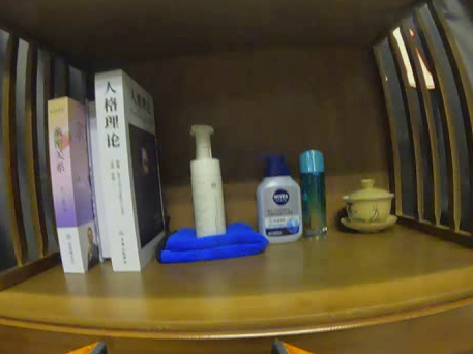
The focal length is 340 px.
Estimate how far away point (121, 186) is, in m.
0.384
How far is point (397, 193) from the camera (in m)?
0.507
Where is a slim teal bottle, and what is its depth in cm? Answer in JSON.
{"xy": [308, 160], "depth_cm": 45.6}
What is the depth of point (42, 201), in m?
0.426
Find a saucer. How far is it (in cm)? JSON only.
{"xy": [387, 223], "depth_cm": 44.2}
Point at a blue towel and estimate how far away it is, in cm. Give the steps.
Position in the image: (240, 243)
Opposite edges: (163, 247), (263, 237)
Apparent size = sqrt((263 - 163)^2 + (247 - 237)^2) = 100 px
Real size ≈ 12.6 cm
Distance from the camera = focal length * real size / apparent size = 340 * 12.6 / 100 = 42.8 cm
